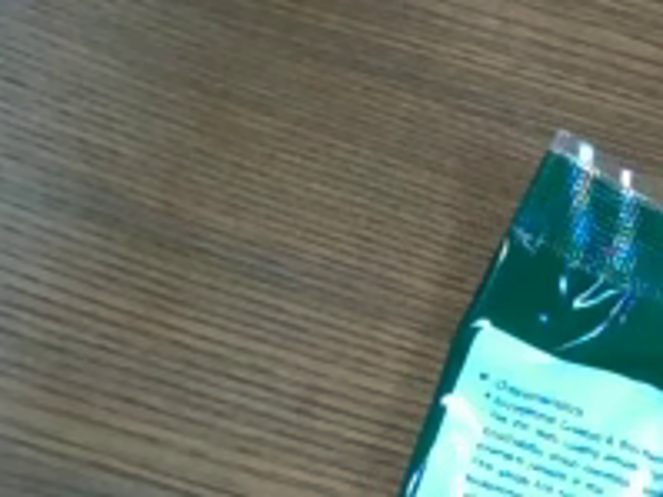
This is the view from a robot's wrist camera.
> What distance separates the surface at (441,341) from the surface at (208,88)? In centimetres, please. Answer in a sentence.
As the crow flies, the surface at (441,341) to the surface at (208,88) is 7.5 cm.
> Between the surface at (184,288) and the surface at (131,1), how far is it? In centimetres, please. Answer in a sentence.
From the surface at (131,1) to the surface at (184,288) it is 6.3 cm.
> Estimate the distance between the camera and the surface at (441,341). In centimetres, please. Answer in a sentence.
Looking through the camera, the surface at (441,341) is about 24.0 cm away.
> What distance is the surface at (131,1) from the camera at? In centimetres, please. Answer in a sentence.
The depth of the surface at (131,1) is 24.8 cm.
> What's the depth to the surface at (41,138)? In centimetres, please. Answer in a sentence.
The estimated depth of the surface at (41,138) from the camera is 24.3 cm.
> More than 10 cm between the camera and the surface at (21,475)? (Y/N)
Y
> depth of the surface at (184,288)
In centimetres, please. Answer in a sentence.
The camera is separated from the surface at (184,288) by 24.0 cm.
